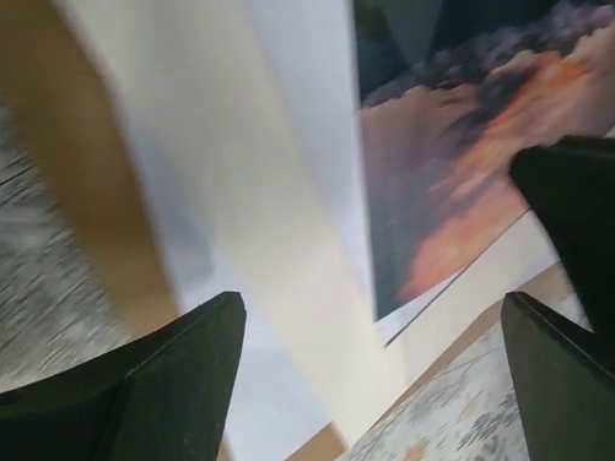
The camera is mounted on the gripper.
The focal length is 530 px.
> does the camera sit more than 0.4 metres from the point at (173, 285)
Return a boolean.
False
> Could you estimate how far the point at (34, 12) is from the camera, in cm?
11.8
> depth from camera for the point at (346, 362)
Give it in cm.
21.7
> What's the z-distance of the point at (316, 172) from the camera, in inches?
6.9
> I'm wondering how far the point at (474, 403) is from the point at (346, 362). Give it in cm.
13.4
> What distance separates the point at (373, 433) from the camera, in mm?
255
